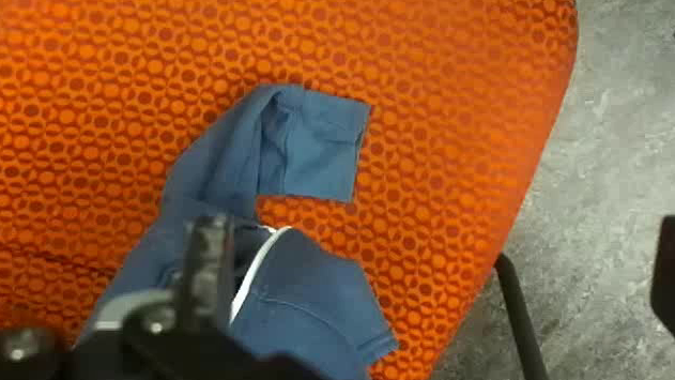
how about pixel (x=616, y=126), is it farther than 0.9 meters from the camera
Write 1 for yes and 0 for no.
1
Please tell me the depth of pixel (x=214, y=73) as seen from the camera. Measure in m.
0.675 meters.
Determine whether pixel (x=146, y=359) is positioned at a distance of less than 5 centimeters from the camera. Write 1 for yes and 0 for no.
0
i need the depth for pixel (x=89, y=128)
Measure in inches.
26.4 inches.
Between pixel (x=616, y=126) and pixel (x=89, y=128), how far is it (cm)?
82.8 centimeters.
